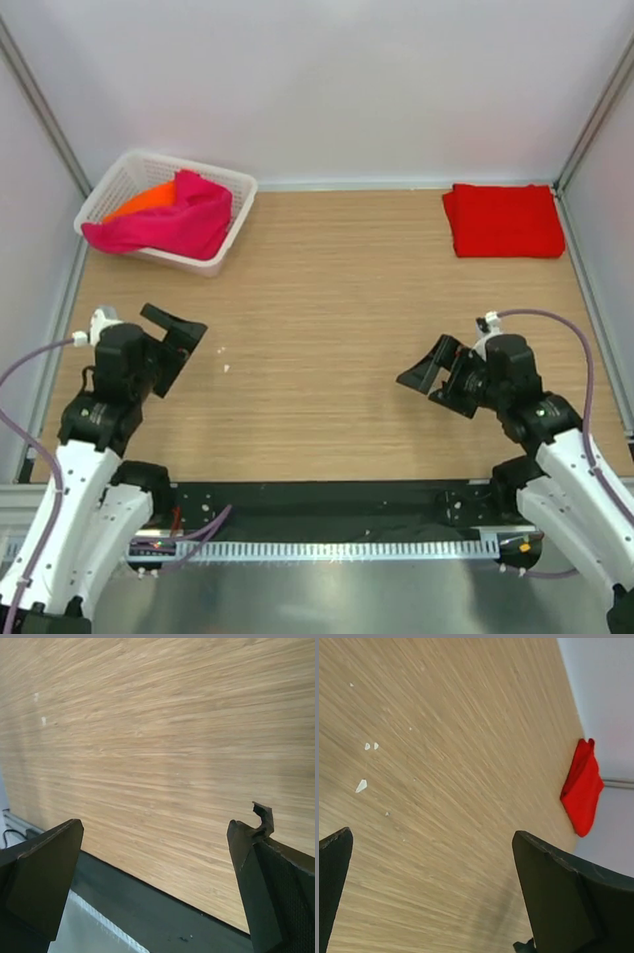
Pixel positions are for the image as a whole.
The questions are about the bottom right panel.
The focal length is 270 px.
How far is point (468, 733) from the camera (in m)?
0.39
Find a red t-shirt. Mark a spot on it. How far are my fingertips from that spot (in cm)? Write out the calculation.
Where the fingertips would meet: at (434, 836), depth: about 14.9 cm
Red t-shirt: at (582, 790), depth: about 74.0 cm
Ahead = object depth - fingertip depth = 74.0 - 14.9 = 59.1 cm
Right of the fingertips: about 39.5 cm
Down from the fingertips: about -5.4 cm
Straight-line distance = sqrt(ahead^2 + right^2 + down^2) = sqrt(59.1^2 + 39.5^2 + (-5.4)^2) = 71.3 cm
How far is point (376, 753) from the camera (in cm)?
28.6
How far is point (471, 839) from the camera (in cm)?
43.5
